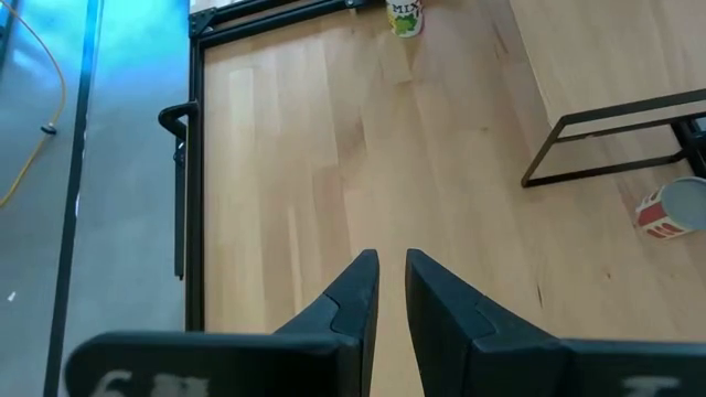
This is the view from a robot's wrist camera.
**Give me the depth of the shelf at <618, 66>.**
about 15.0 inches

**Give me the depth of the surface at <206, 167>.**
about 24.7 inches

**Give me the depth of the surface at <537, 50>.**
about 16.0 inches

